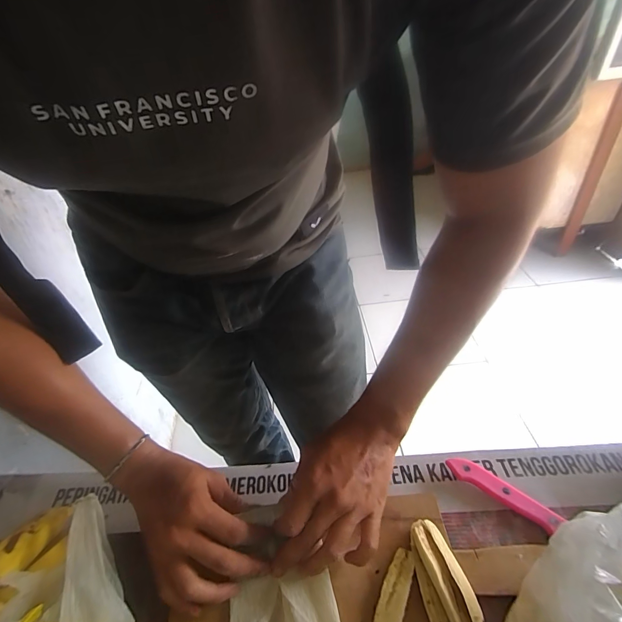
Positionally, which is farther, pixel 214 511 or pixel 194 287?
pixel 194 287

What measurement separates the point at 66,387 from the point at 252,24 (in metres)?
0.337

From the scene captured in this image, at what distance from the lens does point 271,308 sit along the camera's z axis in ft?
1.531

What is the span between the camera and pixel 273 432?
79.7 centimetres

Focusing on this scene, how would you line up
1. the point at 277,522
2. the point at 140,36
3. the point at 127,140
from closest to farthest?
the point at 140,36 → the point at 127,140 → the point at 277,522

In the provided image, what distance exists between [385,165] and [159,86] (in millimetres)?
210

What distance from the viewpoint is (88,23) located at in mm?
148

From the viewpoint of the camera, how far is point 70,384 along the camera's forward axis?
0.340m

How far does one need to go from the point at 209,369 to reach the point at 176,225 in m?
0.300

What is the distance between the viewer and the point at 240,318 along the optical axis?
44.9 cm

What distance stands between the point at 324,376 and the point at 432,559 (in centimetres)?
24.8

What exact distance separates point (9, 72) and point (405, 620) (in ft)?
1.442

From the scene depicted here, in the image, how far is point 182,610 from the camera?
301mm

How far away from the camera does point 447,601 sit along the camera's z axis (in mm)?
297

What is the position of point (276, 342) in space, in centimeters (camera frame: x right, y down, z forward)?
(-4.9, 4.4, 49.8)

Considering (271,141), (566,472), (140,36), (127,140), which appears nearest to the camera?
(140,36)

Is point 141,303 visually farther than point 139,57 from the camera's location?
Yes

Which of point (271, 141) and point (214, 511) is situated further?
point (214, 511)

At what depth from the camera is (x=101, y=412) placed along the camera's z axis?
0.349 meters

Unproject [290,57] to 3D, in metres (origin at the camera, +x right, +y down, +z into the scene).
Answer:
(-0.011, -0.125, 0.184)

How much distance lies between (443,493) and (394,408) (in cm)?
11.3

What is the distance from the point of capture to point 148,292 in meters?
0.408

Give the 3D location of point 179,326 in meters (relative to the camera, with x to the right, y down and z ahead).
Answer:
(-0.162, 0.019, 0.436)
